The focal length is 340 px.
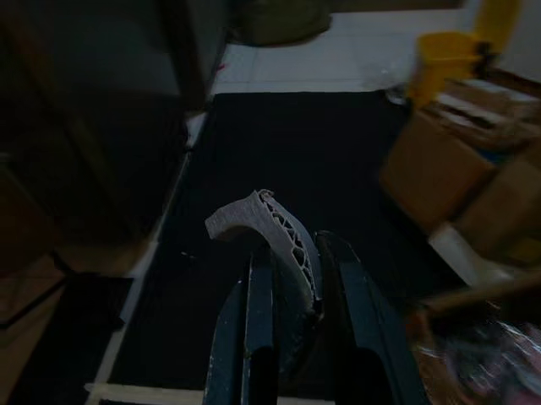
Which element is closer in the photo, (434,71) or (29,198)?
(29,198)

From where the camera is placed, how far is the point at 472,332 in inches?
17.57

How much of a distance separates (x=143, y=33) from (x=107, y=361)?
79.9 centimetres

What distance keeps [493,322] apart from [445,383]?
4.51 inches

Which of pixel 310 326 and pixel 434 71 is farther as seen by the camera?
pixel 434 71

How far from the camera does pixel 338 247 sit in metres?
0.091

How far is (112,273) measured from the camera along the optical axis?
3.005ft

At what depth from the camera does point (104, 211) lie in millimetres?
865

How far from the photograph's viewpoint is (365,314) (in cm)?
7.2

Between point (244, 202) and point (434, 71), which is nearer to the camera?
point (244, 202)

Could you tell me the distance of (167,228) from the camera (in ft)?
3.316

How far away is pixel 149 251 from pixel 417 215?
0.722m

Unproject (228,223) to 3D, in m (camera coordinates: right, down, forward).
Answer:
(-0.014, 0.009, 0.117)

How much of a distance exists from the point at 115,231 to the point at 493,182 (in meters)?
0.916

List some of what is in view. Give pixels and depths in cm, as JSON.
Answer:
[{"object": "yellow bin", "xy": [445, 59], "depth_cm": 105.6}]

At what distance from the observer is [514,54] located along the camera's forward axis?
987 mm

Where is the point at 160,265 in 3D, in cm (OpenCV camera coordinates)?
(-29.9, 18.5, 92.8)

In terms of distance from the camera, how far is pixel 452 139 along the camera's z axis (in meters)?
0.780
